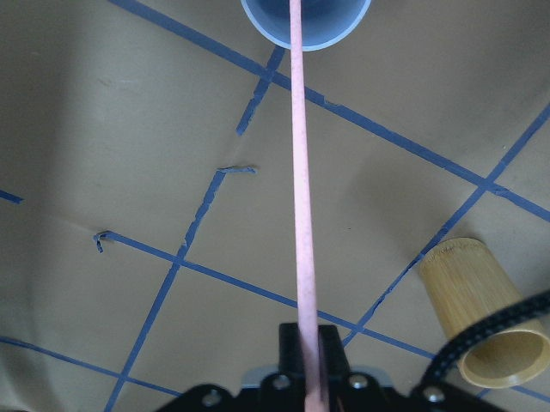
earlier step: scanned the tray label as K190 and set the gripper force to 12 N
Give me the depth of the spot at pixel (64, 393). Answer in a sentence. The spot at pixel (64, 393) is at a depth of 59.8 cm.
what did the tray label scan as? the tray label scanned as K190.
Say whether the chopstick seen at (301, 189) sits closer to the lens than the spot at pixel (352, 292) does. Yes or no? Yes.
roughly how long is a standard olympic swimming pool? an olympic swimming pool is 50 metres long.
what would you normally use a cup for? a cup is normally used for holding drinks.
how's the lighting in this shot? fairly dim, with soft shadows
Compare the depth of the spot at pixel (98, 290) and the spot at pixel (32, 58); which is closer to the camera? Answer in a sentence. In the depth comparison of the spot at pixel (98, 290) and the spot at pixel (32, 58), the closer one is the spot at pixel (32, 58).
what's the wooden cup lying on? it's lying on a greyish surface marked with strips of blue tape.
